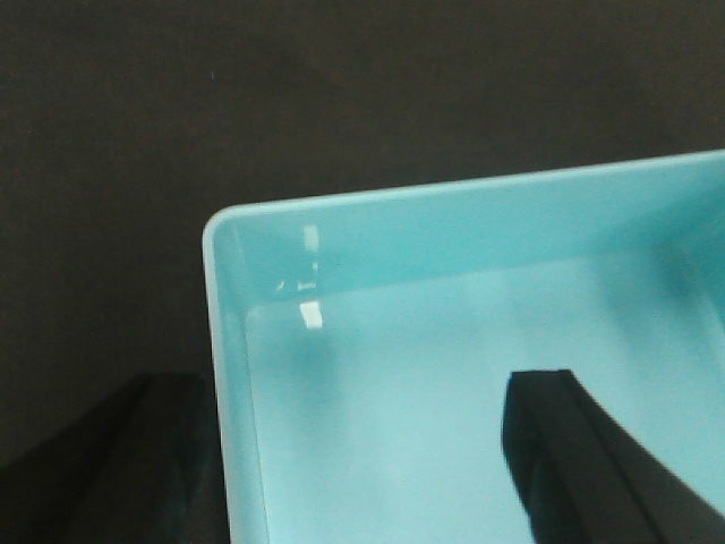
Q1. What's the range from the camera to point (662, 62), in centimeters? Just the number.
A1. 46.3

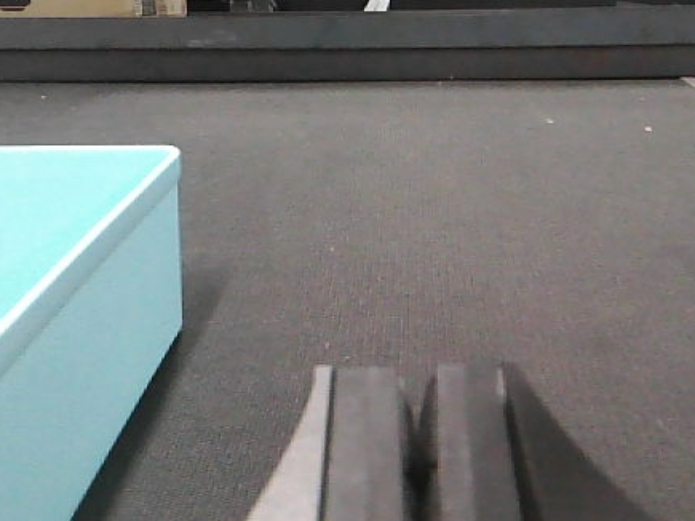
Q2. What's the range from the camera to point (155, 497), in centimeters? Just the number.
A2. 33.2

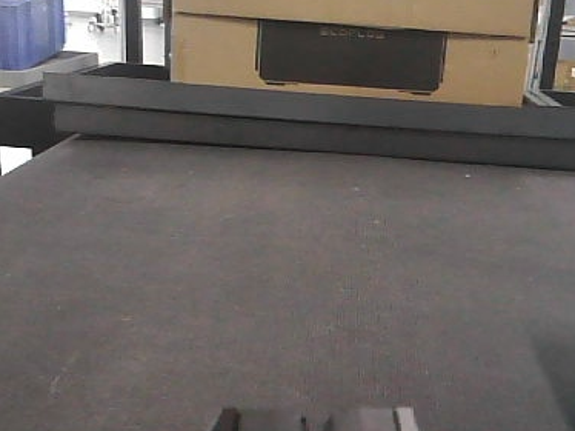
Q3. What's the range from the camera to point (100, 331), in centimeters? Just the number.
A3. 50.0

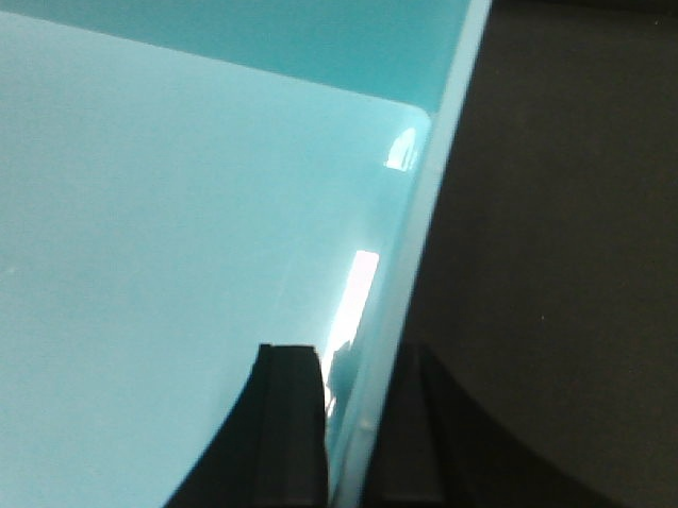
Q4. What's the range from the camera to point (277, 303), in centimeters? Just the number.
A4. 20.4

